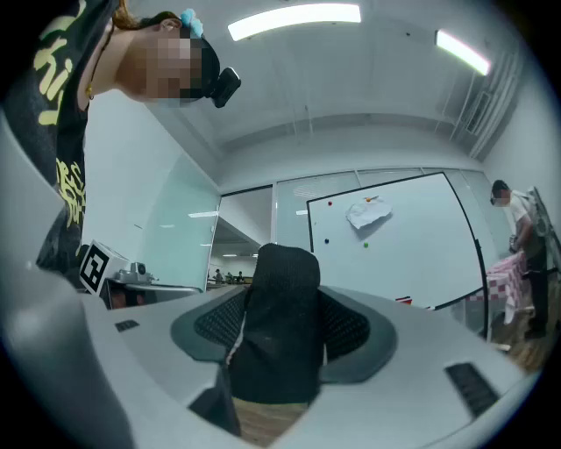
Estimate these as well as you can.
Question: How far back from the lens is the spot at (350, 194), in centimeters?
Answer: 92.8

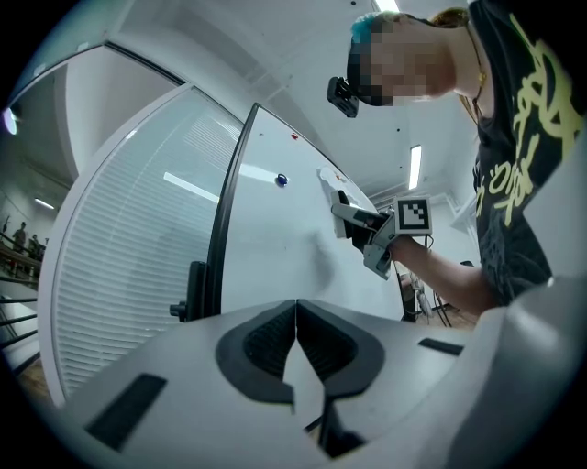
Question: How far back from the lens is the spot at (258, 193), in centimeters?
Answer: 25.4

